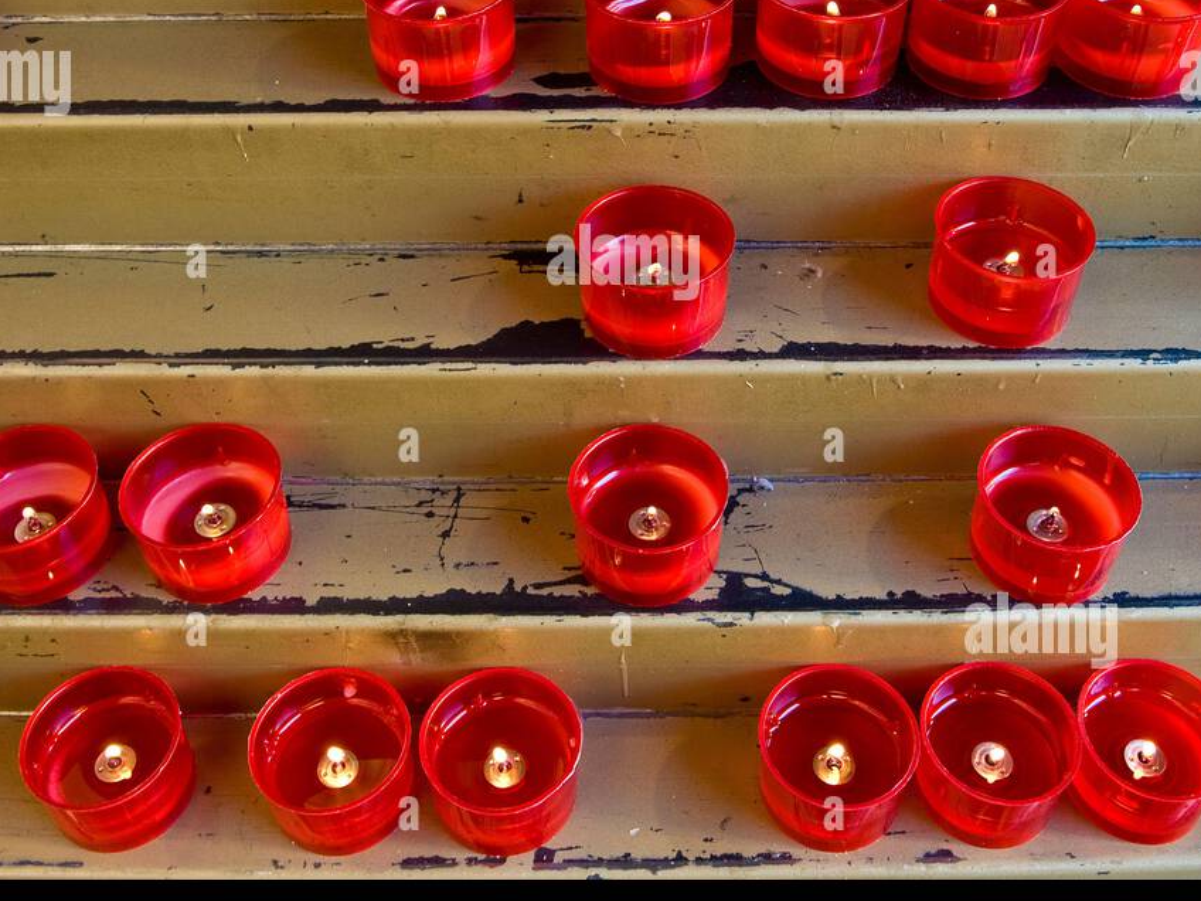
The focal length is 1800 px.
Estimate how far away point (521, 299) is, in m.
0.676
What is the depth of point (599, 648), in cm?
64.5
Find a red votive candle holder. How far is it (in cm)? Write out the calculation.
Position in the image: (502, 760)
Opposite edges: (499, 667), (506, 853)
Size in pixels = sqrt((506 - 499)^2 + (853 - 667)^2) = 186 px
Actual size ≈ 6.6 cm
Distance = focal length * actual size / size in pixels = 1800 * 6.6 / 186 = 63.9 cm
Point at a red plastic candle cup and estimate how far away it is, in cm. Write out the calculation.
Position in the image: (109, 758)
Opposite edges: (91, 669), (126, 850)
Size in pixels = sqrt((126 - 91)^2 + (850 - 669)^2) = 184 px
Actual size ≈ 6.5 cm
Distance = focal length * actual size / size in pixels = 1800 * 6.5 / 184 = 63.6 cm
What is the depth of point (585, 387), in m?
0.654
